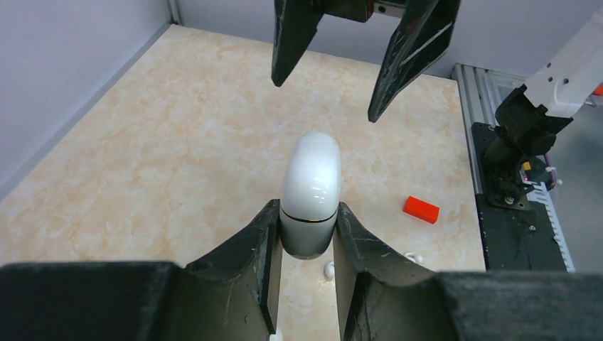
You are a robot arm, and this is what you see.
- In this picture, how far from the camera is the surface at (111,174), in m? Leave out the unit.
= 0.482
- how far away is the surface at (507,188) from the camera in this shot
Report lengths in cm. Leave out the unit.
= 51.4
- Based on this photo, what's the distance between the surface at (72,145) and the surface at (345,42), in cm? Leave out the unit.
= 61.8
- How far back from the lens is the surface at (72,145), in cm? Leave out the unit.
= 50.9
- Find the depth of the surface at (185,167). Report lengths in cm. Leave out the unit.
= 50.3
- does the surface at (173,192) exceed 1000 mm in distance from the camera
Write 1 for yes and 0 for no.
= 0
